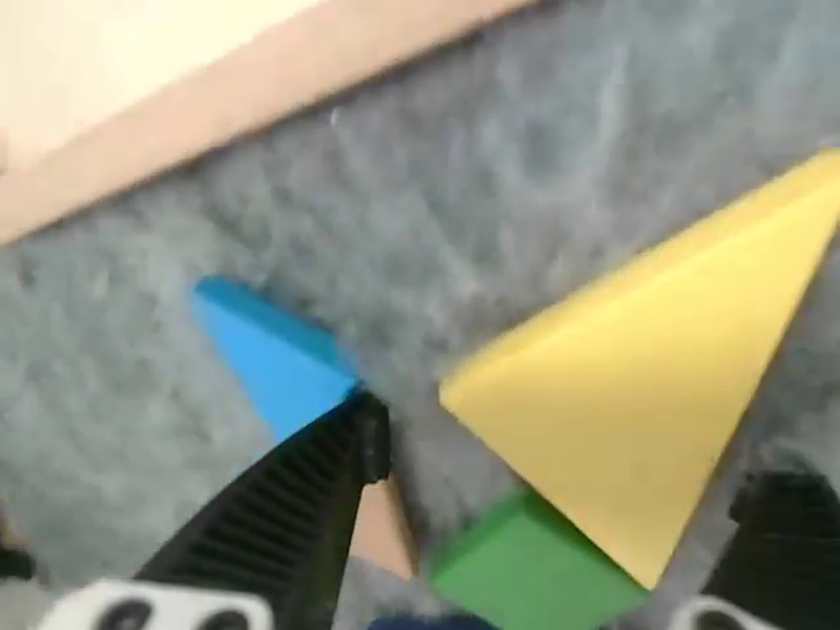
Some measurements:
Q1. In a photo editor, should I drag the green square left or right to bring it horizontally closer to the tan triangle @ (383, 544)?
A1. left

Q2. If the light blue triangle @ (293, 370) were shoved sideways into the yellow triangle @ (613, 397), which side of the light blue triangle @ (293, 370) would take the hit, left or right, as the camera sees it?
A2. right

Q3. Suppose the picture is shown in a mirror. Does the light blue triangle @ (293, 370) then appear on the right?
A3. yes

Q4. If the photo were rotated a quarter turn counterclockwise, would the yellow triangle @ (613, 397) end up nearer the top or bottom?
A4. top

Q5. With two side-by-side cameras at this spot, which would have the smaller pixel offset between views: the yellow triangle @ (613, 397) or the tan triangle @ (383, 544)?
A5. the tan triangle

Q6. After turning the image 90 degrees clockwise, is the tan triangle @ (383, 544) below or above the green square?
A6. above

